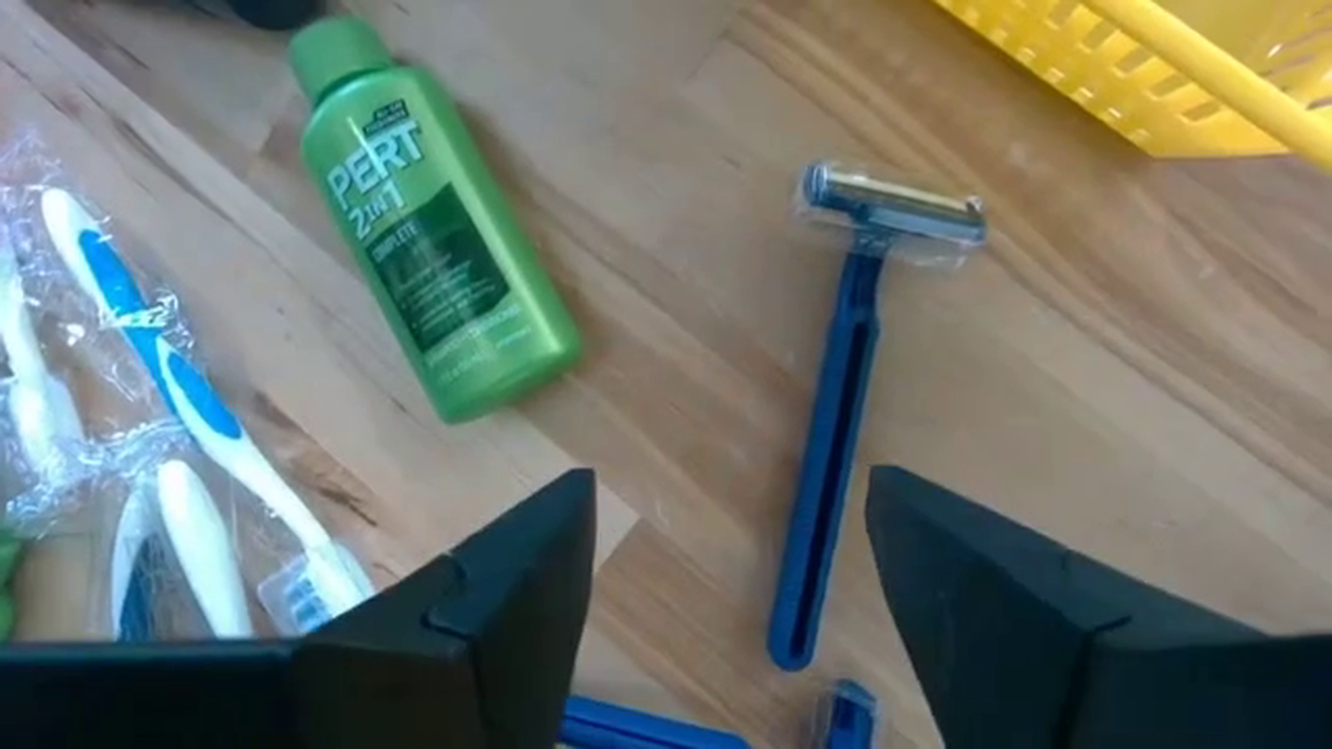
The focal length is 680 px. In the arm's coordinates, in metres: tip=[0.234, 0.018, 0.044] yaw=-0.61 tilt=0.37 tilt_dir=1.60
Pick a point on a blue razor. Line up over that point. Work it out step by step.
Blue razor: at (846, 425)
Spot straight below the gripper: (773, 444)
Offset right in the picture ≈ 0.016 m
Offset up in the picture ≈ 0.005 m
Picture right, in the arm's axes = (cos(yaw), sin(yaw)) = (cos(-0.61), sin(-0.61)) = (0.820, -0.573)
Picture up, in the arm's axes = (-sin(yaw), cos(yaw)) = (0.573, 0.820)
Move = offset right × picture right + offset up × picture up = 0.016 × (0.820, -0.573) + 0.005 × (0.573, 0.820) = (0.016, -0.005) m
Target = tip + move = (0.234, 0.018) + (0.016, -0.005) = (0.250, 0.013) m
Distance to move = √(0.016² + (-0.005)²) = 0.017 m
Lined up before the move (within 0.02 m)? 0.017 < 0.02, so yes
